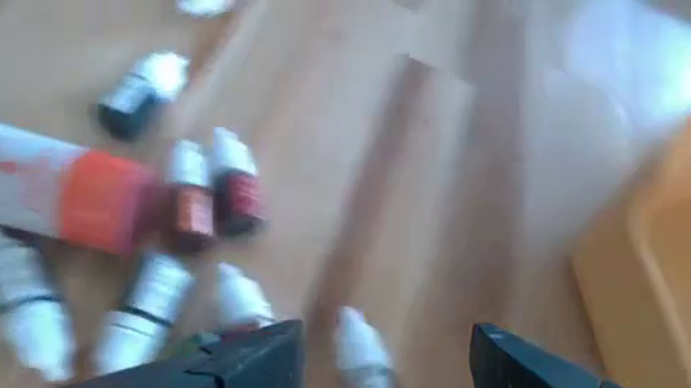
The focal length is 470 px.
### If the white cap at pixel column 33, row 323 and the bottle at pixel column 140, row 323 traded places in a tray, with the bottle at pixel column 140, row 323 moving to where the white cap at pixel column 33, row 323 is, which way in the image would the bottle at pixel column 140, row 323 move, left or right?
Left

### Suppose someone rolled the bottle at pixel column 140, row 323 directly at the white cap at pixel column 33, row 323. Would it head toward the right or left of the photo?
Left

